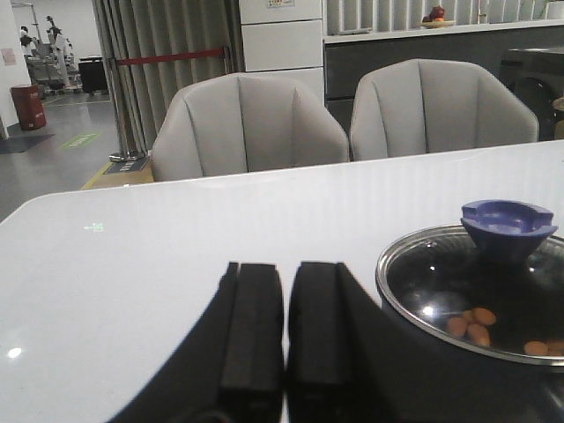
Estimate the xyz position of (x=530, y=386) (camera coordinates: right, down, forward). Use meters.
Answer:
(0.140, 0.110, 0.245)

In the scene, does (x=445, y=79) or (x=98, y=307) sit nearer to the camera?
(x=98, y=307)

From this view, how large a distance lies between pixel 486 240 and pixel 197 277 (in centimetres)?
33.1

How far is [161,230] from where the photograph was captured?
25.43 inches

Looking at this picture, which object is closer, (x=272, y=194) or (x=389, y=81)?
(x=272, y=194)

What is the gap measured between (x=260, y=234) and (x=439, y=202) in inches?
11.22

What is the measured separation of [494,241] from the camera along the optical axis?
0.950 feet

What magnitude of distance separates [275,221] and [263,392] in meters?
0.578

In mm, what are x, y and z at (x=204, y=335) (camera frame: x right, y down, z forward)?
(-14, 26, 80)

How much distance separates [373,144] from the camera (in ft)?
3.665

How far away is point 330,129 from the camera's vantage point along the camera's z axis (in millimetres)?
1081

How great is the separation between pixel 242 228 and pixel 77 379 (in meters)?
0.305

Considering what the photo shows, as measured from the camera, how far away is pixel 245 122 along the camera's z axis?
45.33 inches

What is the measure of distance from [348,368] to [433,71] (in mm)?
1240

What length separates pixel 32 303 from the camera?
48.6cm

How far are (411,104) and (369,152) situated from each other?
205 mm

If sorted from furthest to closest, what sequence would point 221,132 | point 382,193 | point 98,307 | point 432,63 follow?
point 432,63, point 221,132, point 382,193, point 98,307

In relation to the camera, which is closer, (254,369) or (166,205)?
(254,369)

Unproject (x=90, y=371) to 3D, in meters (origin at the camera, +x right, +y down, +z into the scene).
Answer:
(-0.167, 0.156, 0.380)

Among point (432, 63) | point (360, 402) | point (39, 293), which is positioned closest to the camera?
point (360, 402)

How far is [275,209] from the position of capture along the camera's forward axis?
2.271 feet

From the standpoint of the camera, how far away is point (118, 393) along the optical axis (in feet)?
1.160

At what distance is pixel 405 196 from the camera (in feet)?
2.312
